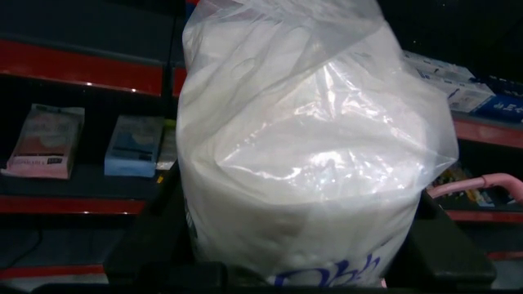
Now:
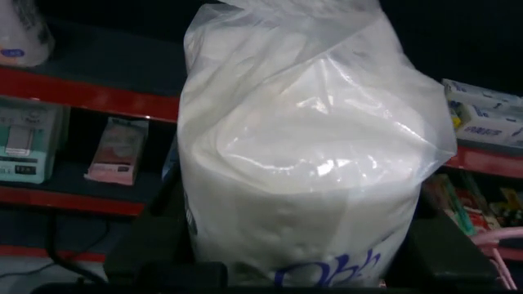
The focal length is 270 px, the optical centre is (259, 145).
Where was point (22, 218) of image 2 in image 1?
out of view
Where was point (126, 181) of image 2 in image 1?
[59, 175]
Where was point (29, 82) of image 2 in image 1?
out of view
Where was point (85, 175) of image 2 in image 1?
[3, 171]
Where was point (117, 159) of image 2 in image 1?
[45, 150]
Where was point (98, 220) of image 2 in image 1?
[28, 227]
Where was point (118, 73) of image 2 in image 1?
[32, 27]
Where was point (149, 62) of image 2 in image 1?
[74, 18]
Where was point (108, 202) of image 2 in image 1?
[37, 201]
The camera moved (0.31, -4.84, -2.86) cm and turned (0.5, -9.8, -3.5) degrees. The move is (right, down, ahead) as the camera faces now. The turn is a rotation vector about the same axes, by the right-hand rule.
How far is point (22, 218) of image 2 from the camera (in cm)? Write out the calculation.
In image 1: out of view, so can't triangulate
Estimated depth ≈ 98.2 cm
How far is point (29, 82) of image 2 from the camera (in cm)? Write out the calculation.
In image 1: out of view, so can't triangulate
Estimated depth ≈ 38.0 cm
